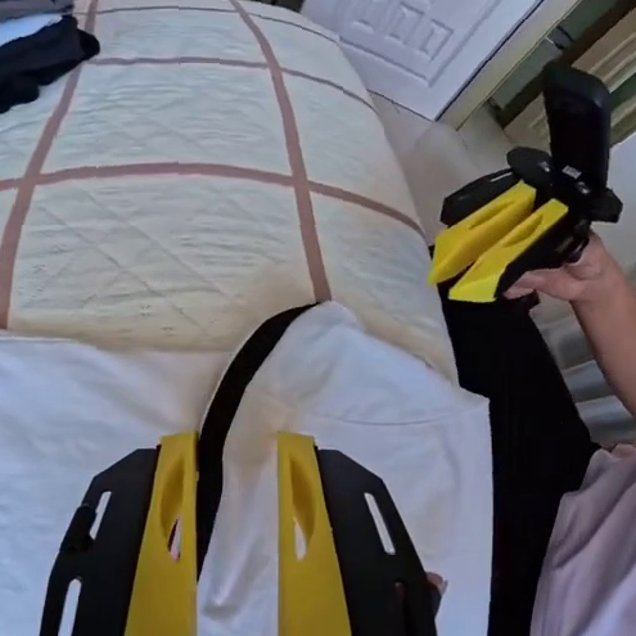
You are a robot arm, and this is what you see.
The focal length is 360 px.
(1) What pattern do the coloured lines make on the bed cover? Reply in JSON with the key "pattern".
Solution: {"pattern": "grid"}
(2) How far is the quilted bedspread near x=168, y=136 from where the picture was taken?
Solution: 24.5 centimetres
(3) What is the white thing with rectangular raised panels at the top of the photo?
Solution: It is a door.
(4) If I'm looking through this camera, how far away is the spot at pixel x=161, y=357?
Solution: 16.4 centimetres
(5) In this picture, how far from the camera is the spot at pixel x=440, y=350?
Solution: 26.8 centimetres
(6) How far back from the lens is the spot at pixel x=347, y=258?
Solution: 25.6 centimetres
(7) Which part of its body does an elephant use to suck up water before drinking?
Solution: An elephant uses its trunk to suck up water.
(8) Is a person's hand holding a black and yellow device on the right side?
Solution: Yes, a hand on the right is holding a black and yellow device.
